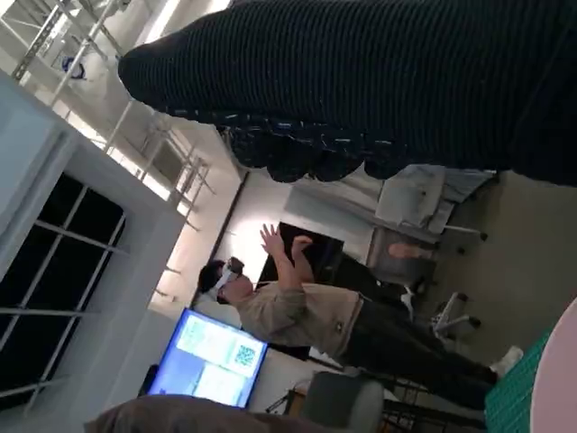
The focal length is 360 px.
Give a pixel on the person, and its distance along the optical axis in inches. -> (306, 310), 56.2 inches
